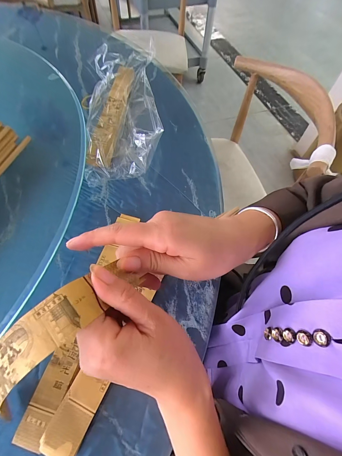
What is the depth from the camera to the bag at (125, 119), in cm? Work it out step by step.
Edge pixels: (113, 37), (113, 179)
Actual span across the line of sight ≈ 26.4 cm
Span in pixels = 179 − 37 = 142 px
Focal length ≈ 230 px
Depth = focal length × actual span / span in pixels = 230 × 26.4 / 142 = 42.8 cm
